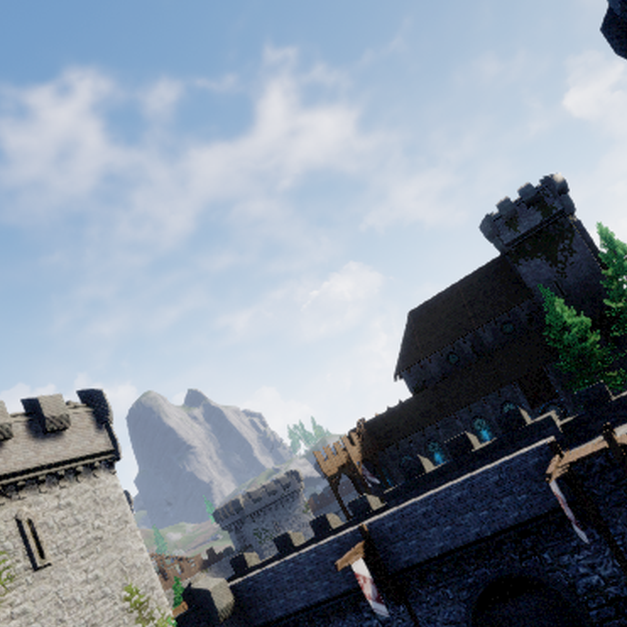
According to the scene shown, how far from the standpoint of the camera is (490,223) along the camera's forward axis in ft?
164

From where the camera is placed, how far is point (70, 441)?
27755mm

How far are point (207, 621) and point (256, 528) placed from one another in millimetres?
50737

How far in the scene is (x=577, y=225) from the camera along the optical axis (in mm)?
48059

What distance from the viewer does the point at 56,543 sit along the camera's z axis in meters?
24.7

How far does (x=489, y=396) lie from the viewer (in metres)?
47.2

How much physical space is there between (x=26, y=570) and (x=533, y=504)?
21.8 m

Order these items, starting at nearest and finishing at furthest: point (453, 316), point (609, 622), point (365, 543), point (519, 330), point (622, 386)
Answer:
point (609, 622), point (365, 543), point (622, 386), point (519, 330), point (453, 316)

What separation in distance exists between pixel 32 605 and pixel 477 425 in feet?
121

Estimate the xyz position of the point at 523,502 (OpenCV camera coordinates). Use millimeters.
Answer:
(9014, 8143, 22036)

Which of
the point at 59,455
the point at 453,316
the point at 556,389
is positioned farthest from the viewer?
the point at 453,316

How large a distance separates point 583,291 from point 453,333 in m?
12.1

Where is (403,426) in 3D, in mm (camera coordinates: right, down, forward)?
(8835, 11127, 51154)

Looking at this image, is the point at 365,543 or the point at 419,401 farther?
the point at 419,401

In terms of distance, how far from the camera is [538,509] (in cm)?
2172

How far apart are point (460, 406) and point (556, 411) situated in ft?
46.1

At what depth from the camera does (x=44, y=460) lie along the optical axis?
26.2m

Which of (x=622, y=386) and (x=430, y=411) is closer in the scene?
(x=622, y=386)

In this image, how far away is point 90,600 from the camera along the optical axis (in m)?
24.3

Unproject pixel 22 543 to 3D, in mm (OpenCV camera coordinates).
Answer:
(-12588, 10129, 23631)

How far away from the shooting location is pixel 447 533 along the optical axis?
23572mm

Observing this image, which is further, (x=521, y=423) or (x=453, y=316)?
(x=453, y=316)

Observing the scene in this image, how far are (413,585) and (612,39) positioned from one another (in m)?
24.2
